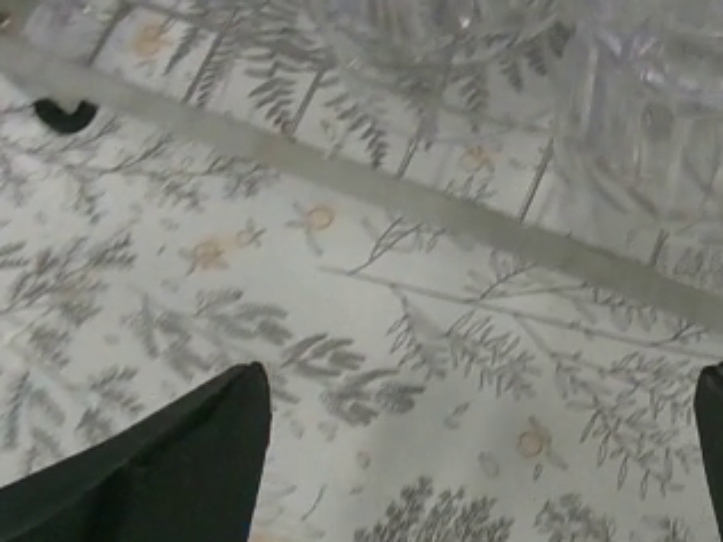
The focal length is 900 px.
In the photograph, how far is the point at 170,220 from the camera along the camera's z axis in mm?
332

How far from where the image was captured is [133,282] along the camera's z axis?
12.91 inches

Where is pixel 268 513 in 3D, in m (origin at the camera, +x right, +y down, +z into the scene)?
(-0.028, 0.076, 0.288)

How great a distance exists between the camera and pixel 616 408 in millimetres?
269

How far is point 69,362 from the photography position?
12.75 inches

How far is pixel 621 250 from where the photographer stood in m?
0.22

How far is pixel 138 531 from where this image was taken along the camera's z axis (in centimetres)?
9.8

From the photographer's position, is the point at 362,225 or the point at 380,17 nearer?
the point at 380,17

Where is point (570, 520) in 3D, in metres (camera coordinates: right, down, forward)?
(0.063, 0.075, 0.262)

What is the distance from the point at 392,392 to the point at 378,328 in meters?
0.02

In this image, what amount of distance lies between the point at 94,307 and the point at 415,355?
117 mm

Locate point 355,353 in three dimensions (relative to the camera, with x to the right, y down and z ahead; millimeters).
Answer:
(-1, 27, 298)

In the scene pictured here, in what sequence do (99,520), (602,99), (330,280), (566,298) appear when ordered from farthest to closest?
1. (330,280)
2. (566,298)
3. (602,99)
4. (99,520)

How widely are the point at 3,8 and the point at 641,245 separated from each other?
21.6 centimetres

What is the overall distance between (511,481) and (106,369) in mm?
144

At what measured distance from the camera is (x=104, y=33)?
0.37 m

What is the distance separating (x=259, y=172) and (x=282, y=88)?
35 millimetres

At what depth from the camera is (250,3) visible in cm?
35.6

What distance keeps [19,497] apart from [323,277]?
0.21m

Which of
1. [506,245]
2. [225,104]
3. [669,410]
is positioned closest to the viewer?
[506,245]

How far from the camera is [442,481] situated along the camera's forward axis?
0.907 feet

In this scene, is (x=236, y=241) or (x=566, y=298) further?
(x=236, y=241)
